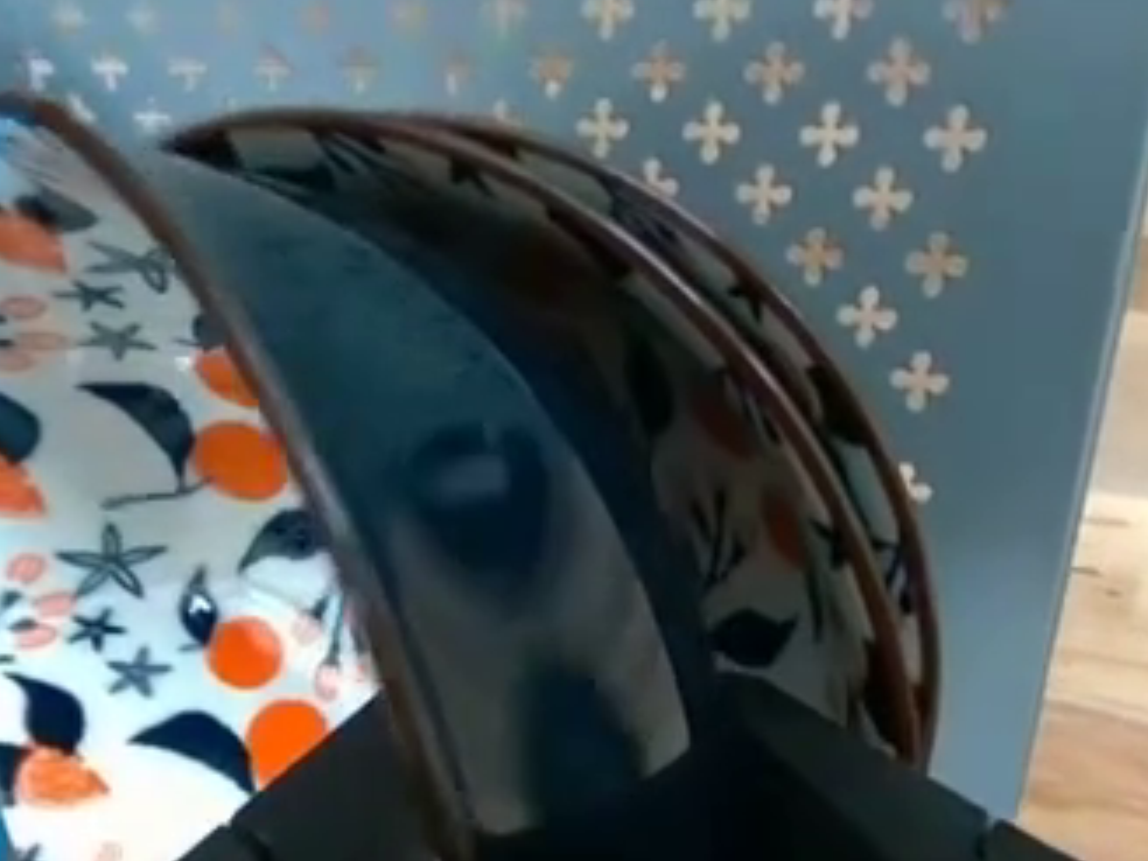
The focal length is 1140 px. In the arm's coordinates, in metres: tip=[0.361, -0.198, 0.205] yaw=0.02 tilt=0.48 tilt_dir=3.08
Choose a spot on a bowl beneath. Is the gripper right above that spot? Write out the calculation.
Bowl beneath: at (806, 495)
Spot straight below the gripper: (905, 372)
Gap right in the image ≈ 0.015 m, ignoring height (the point only appears left of the landing spot because of the viewpoint)
Gap up in the image ≈ 0.021 m, ignoring height (the point only appears below the landing spot because of the viewpoint)
Image right, in the arm's axes = (cos(yaw), sin(yaw)) = (cos(0.02), sin(0.02)) = (1.000, 0.020)
Image up, in the arm's axes = (-sin(yaw), cos(yaw)) = (-0.020, 1.000)
Move = gap right · image right + gap up · image up = 0.015 · (1.000, 0.020) + 0.021 · (-0.020, 1.000) = (0.015, 0.021) m
Target = tip + move = (0.361, -0.198) + (0.015, 0.021) = (0.376, -0.177) m
Length of the move = √(0.015² + 0.021²) = 0.026 m
Lined up (within 0.02 m)? 0.026 ≥ 0.02, so no
